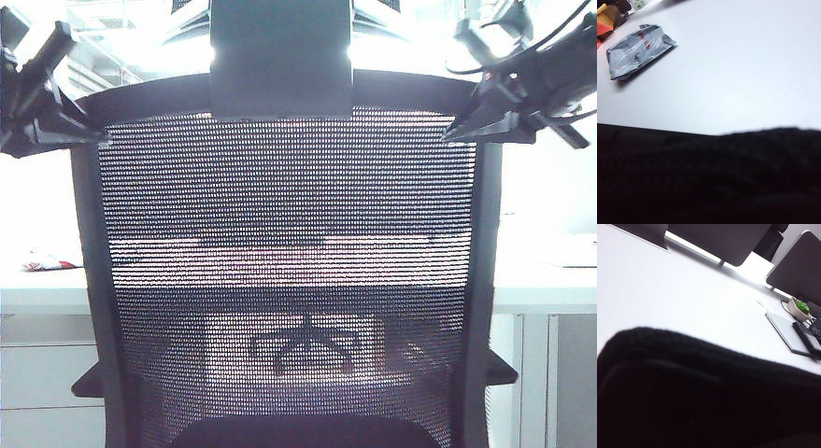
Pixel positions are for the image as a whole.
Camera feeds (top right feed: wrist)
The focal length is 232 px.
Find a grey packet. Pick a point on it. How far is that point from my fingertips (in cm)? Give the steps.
Where the fingertips would meet: at (707, 191), depth ≈ 9.6 cm
Grey packet: at (639, 50), depth ≈ 77.2 cm
Forward = object depth - fingertip depth = 77.2 - 9.6 = 67.6 cm
Right of the fingertips ≈ -28.7 cm
Down from the fingertips ≈ -20.1 cm
Distance = √(forward² + right² + down²) = √(67.6² + (-28.7)² + (-20.1)²) = 76.1 cm
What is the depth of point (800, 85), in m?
0.38
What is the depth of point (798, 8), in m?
0.54
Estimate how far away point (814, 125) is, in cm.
31.6
